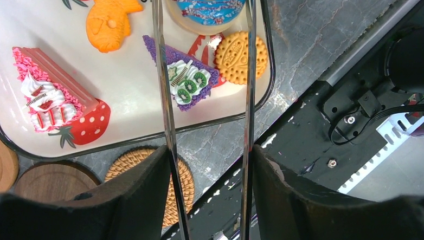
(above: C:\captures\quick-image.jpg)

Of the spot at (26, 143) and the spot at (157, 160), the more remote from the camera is the spot at (26, 143).
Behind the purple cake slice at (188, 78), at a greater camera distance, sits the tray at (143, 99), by 1.5 inches.
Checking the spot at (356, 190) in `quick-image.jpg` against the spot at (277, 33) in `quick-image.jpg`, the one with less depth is the spot at (277, 33) in `quick-image.jpg`.
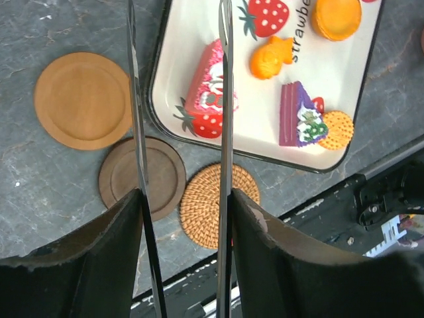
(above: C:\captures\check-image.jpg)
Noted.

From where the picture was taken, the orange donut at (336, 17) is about 13.2 inches away.
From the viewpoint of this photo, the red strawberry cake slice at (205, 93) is 10.5 inches away.
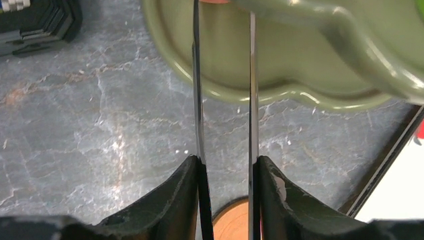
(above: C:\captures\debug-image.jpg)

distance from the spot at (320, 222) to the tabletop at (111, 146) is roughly 7.9 inches
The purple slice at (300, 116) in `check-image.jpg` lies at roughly 12.4 inches from the camera.
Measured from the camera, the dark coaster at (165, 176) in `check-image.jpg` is 11.6 inches away.
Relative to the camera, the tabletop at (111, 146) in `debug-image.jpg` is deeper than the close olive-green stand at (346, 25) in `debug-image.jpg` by 5.1 inches.
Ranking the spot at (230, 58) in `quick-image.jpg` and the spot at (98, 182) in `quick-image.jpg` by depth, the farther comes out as the spot at (98, 182) in `quick-image.jpg`.
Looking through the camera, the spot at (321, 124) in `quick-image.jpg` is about 10.3 inches away.
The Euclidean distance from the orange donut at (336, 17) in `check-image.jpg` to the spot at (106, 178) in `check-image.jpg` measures 12.1 inches.
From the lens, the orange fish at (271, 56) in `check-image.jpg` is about 12.3 inches away.
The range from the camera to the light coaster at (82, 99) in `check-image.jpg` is 10.0 inches.
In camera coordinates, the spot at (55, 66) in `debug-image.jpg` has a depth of 9.0 inches.
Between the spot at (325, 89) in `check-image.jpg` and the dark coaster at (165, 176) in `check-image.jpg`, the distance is 9.0 inches.
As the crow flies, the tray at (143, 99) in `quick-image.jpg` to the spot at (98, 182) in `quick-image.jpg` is 4.1 inches.
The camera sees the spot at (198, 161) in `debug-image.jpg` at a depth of 5.4 inches.
